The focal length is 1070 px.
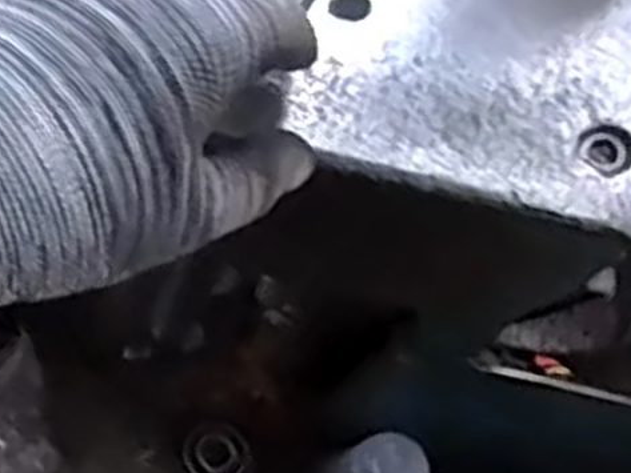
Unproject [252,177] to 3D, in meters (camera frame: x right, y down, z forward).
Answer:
(-0.019, -0.017, 0.324)

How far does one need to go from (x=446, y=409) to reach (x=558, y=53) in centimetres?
32.2

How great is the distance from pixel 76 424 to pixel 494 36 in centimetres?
46.1

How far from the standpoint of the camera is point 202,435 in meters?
0.765

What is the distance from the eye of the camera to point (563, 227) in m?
0.405

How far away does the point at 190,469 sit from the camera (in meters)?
0.760

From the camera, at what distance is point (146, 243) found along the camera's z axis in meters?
0.295

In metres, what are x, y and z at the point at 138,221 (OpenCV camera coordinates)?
(-0.048, -0.004, 0.289)

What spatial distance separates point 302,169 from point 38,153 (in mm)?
102

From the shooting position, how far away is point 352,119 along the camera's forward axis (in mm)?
396

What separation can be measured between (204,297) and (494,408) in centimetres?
20.4

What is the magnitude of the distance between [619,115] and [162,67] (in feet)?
0.659

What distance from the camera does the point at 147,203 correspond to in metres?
0.288

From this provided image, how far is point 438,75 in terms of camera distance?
1.344ft

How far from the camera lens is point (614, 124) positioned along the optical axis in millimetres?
419

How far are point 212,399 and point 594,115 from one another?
0.414 metres

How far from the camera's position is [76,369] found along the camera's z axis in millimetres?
765

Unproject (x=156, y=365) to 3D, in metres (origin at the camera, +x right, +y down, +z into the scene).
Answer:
(-0.115, 0.094, 0.767)
